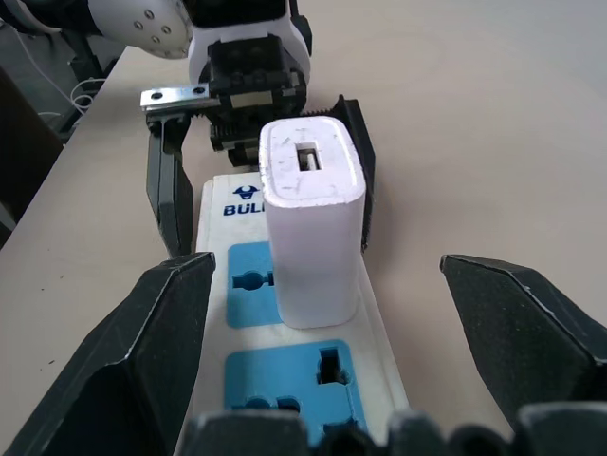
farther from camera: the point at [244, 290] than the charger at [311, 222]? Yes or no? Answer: Yes
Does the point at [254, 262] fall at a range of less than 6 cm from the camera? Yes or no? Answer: No
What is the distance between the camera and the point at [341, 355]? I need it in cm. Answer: 10.4 cm
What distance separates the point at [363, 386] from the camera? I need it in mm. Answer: 99 mm
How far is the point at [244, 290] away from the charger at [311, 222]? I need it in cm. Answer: 4.3 cm
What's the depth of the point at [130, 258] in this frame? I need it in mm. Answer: 173 mm
